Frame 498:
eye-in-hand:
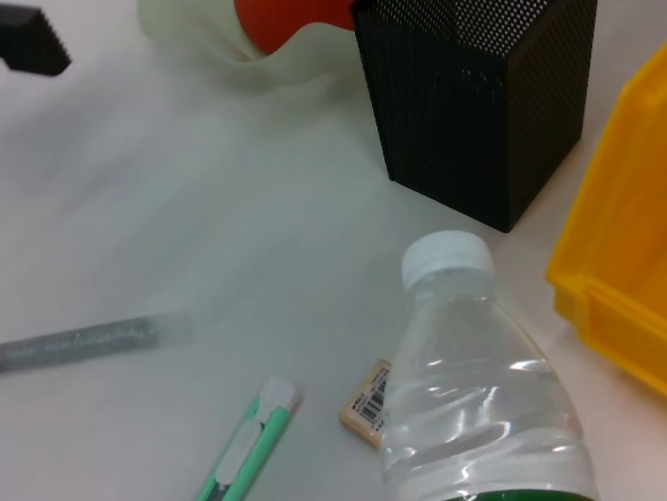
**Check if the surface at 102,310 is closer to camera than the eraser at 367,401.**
No

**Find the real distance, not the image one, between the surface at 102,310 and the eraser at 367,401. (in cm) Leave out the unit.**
15.2

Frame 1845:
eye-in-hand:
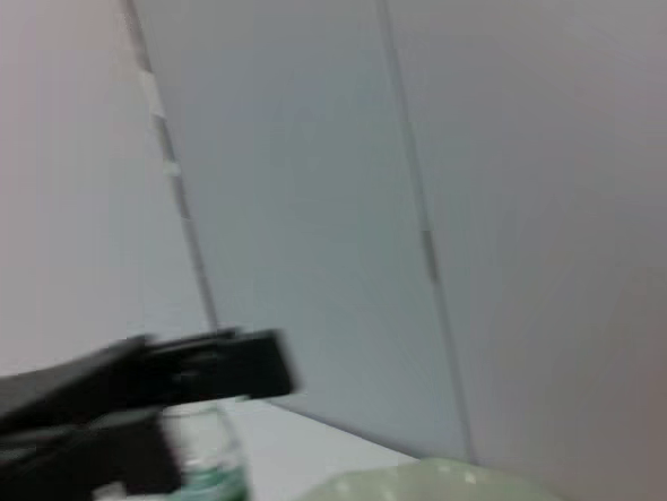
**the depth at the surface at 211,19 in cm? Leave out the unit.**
65.7

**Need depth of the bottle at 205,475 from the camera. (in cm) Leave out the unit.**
43.7

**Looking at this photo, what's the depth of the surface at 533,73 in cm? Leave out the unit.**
41.7

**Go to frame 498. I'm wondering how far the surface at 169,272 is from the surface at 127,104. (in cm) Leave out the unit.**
14.1

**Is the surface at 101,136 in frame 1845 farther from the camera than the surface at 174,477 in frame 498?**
Yes

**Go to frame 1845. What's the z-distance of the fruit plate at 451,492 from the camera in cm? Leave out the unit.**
46.4

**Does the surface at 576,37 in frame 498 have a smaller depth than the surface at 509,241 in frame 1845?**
Yes

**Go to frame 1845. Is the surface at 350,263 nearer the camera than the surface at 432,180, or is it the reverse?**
surface at 432,180

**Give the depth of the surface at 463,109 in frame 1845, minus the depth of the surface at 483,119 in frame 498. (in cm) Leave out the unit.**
19.2

